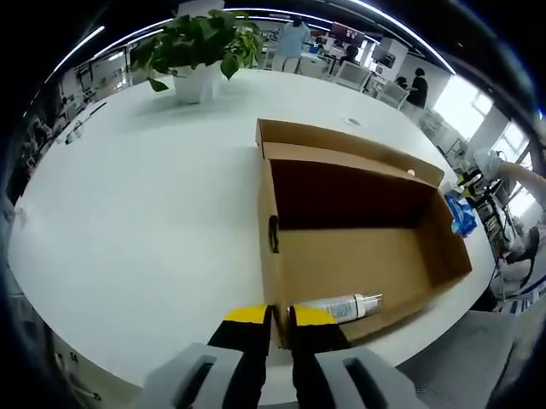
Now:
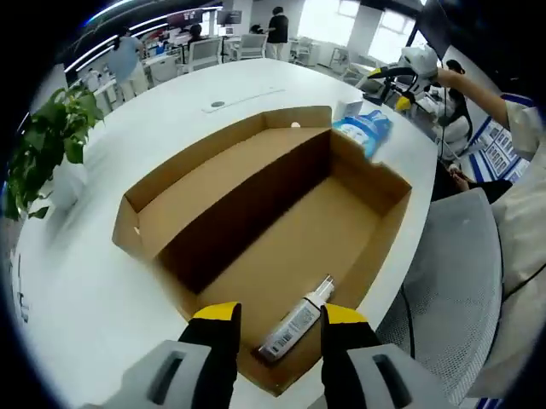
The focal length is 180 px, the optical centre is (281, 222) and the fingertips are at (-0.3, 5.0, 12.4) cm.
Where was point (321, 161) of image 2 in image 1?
[417, 208]
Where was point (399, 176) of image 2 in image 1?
[467, 257]
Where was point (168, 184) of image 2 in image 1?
[292, 142]
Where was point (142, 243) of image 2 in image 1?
[262, 150]
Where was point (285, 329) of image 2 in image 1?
[321, 308]
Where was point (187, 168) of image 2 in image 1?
[314, 142]
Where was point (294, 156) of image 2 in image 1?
[403, 186]
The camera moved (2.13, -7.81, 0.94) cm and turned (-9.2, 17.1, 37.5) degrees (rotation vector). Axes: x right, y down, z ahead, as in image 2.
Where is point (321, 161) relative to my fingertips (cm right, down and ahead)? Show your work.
Same point in image 1: (417, 208)
Lens distortion: too large to triangulate
Depth by eye ≈ 27.4 cm
Right of the camera ≈ 6.4 cm
Down from the camera ≈ -9.8 cm
Offset = (right, down, depth) - fingertips = (6.4, -9.8, 27.4) - (-0.3, 5.0, 12.4) = (6.7, -14.8, 15.0) cm
Between the fingers? no
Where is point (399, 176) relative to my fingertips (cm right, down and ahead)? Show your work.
Same point in image 1: (467, 257)
Lens distortion: too large to triangulate
Depth by eye ≈ 21.0 cm
Right of the camera ≈ 16.8 cm
Down from the camera ≈ -6.5 cm
Offset = (right, down, depth) - fingertips = (16.8, -6.5, 21.0) - (-0.3, 5.0, 12.4) = (17.1, -11.5, 8.6) cm
Between the fingers? no
